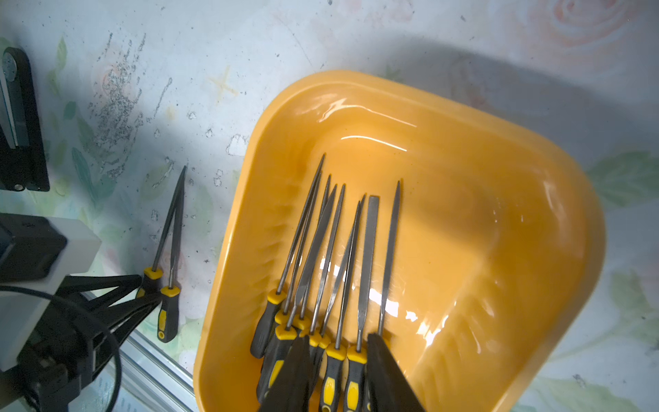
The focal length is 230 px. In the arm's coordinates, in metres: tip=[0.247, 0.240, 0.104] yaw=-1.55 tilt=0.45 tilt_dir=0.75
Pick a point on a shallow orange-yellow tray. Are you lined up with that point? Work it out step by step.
Shallow orange-yellow tray: pixel (499, 246)
Where the gripper would land: (368, 268)
Error right in the picture ~ 0.085 m
Error up in the picture ~ 0.025 m
Picture right, in the arm's axes = (cos(yaw), sin(yaw)) = (cos(-1.55), sin(-1.55)) = (0.021, -1.000)
Picture up, in the arm's axes = (-sin(yaw), cos(yaw)) = (1.000, 0.021)
Move = error right * picture right + error up * picture up = 0.085 * (0.021, -1.000) + 0.025 * (1.000, 0.021) = (0.027, -0.084) m
Target = tip + move = (0.247, 0.240) + (0.027, -0.084) = (0.274, 0.156) m
Length of the move = sqrt(0.027**2 + (-0.084)**2) = 0.088 m
Lined up (within 0.02 m)? 0.088 >= 0.02, so no
